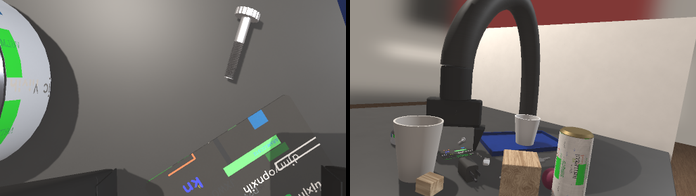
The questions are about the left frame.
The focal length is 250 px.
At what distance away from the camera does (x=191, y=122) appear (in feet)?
0.41

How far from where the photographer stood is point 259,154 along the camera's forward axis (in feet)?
0.39

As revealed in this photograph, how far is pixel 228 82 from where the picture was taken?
121 millimetres

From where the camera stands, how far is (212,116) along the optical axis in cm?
12.3

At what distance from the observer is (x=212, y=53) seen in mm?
121

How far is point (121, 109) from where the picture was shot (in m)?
0.13

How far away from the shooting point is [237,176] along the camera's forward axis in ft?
0.40

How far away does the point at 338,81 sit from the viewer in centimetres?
11.2

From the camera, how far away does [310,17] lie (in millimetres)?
112
